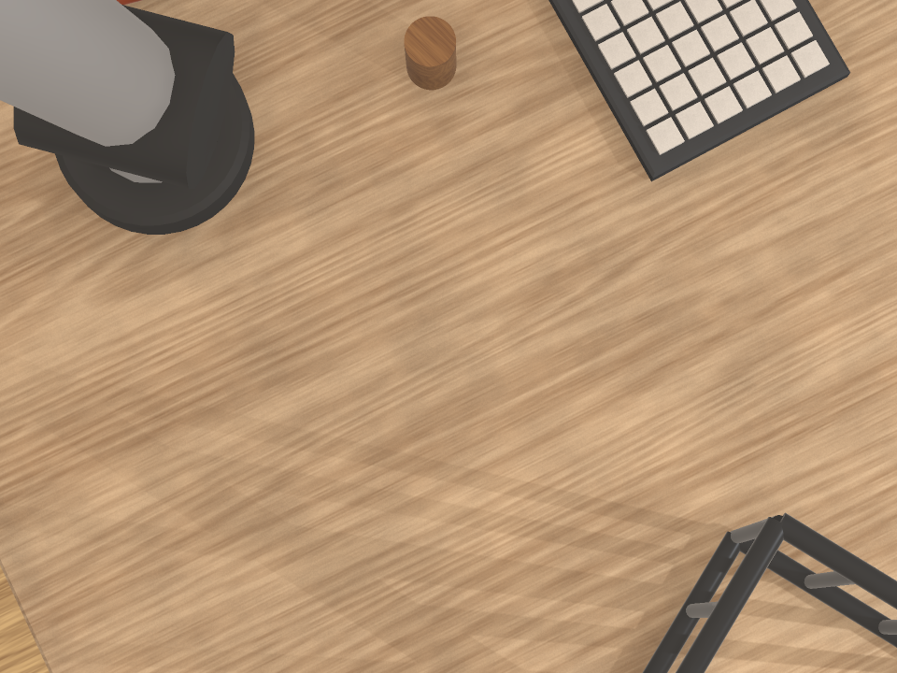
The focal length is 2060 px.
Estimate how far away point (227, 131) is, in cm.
116.0
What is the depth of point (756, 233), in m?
1.19
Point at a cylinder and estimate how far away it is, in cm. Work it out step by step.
Position in the image: (430, 52)
Endpoints: (405, 52), (455, 52)
Apparent span = 455 − 405 = 50 px
Actual span ≈ 2.8 cm
Distance from the camera = focal length × actual span ÷ apparent span = 2060 × 2.8 ÷ 50 = 115.4 cm
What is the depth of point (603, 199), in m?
1.19
